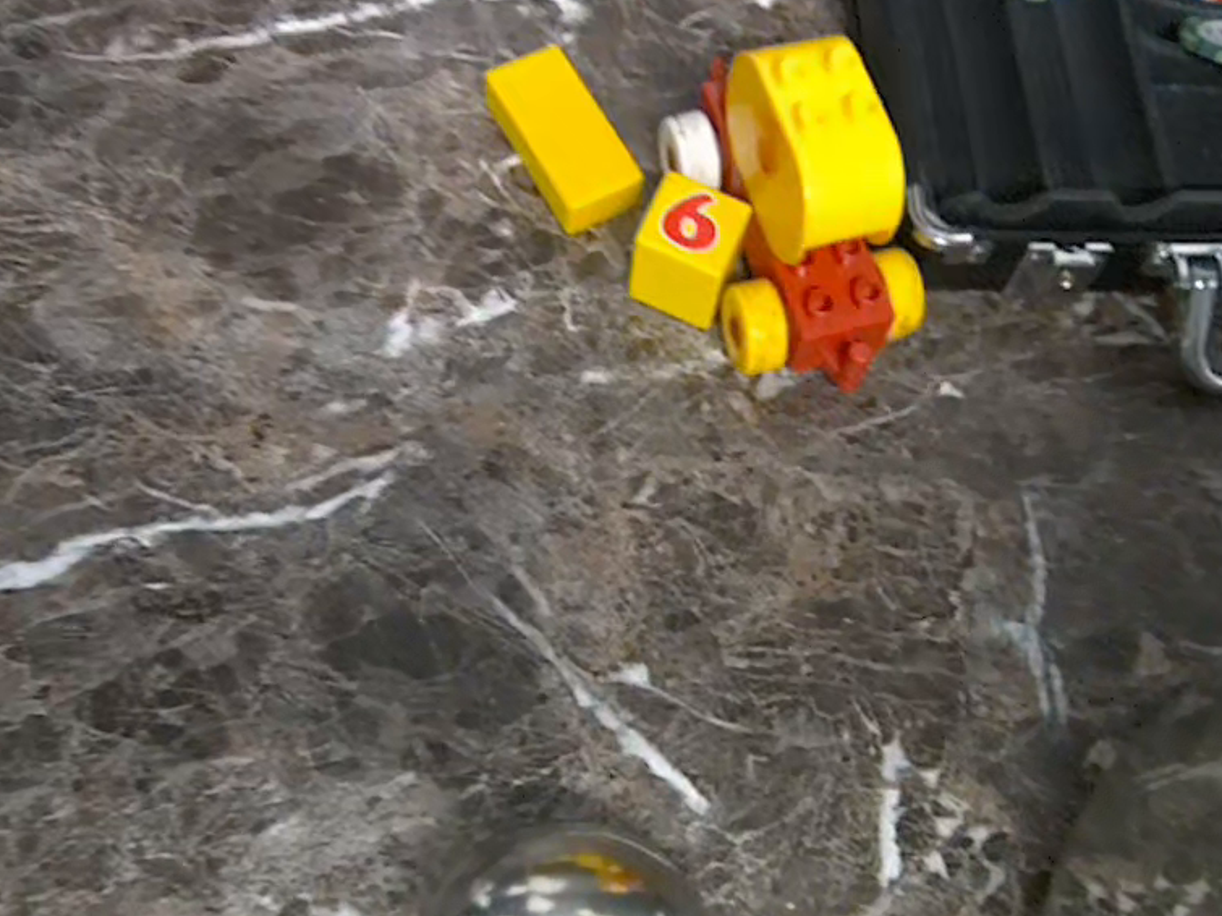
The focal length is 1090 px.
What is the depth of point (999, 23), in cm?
40.6
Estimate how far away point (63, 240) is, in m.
0.344
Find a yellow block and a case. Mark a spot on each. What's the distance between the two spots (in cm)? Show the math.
Yellow block: at (572, 151), depth ≈ 36.2 cm
Case: at (1080, 144), depth ≈ 39.6 cm
Offset in the image plane ≈ 18.2 cm
Depth offset = 39.6 − 36.2 = 3.4 cm
Distance = √(offset in the image plane² + depth offset²) = √(18.2² + 3.4²) = 18.5 cm
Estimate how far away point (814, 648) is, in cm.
32.8
